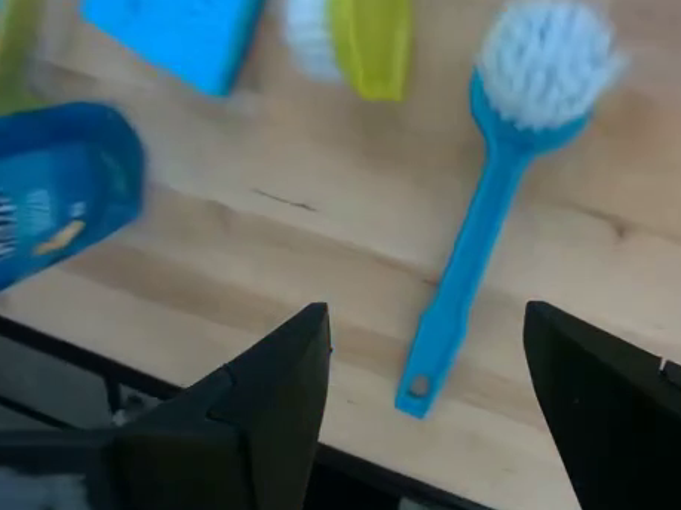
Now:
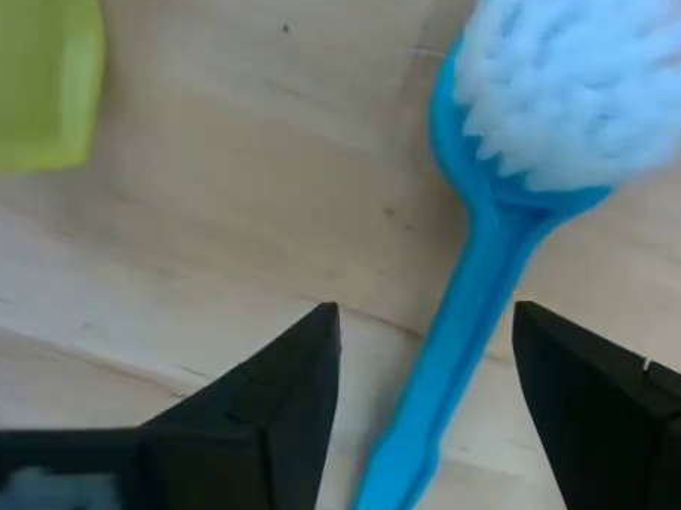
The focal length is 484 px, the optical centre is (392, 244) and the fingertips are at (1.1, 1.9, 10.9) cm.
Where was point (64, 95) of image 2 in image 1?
[395, 58]
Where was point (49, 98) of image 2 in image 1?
[390, 59]
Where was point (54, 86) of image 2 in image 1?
[392, 52]
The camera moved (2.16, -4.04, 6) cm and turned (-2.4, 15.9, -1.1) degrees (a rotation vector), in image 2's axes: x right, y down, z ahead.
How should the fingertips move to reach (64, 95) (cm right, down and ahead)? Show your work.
In image 1: (395, 58)
Lens distortion: small
Corrected for the turn = (395, 58) rotated by (2.4, -15.9, 1.1) degrees = (260, 26)
Shift in x = 260 - 64 = 196 px
Pixels from centre = 260 - 392 = -132 px
Depth = (focal length * move right - pixels from centre * move ahead) / shift = (484 * 2.16 - (-132) * 6) / 196 = (1045.44 - (-792)) / 196 = 1837.44 / 196 = 9.4 cm
Right of the camera = (x - centre x) * depth / focal length = (64 - 392) * 9.4 / 484 = -6.4 cm
Down from the camera = (y - centre y) * depth / focal length = (95 - 244) * 9.4 / 484 = -2.9 cm
Offset = (right, down, depth) - fingertips = (-6.4, -2.9, 9.4) - (1.1, 1.9, 10.9) = (-7.5, -4.8, -1.5) cm
Between the fingers? no
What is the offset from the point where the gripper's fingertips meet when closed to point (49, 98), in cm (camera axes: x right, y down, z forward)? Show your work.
In image 1: (390, 59)
Lens distortion: small
Corrected for the turn = (390, 59) rotated by (2.4, -15.9, 1.1) degrees = (255, 26)
Shift in x = 255 - 49 = 206 px
Pixels from centre = 255 - 392 = -137 px
Depth = (focal length * move right - pixels from centre * move ahead) / shift = (484 * 2.16 - (-137) * 6) / 206 = (1045.44 - (-822)) / 206 = 1867.44 / 206 = 9.1 cm
Right of the camera = (x - centre x) * depth / focal length = (49 - 392) * 9.1 / 484 = -6.4 cm
Down from the camera = (y - centre y) * depth / focal length = (98 - 244) * 9.1 / 484 = -2.7 cm
Offset = (right, down, depth) - fingertips = (-6.4, -2.7, 9.1) - (1.1, 1.9, 10.9) = (-7.5, -4.6, -1.8) cm
Between the fingers? no
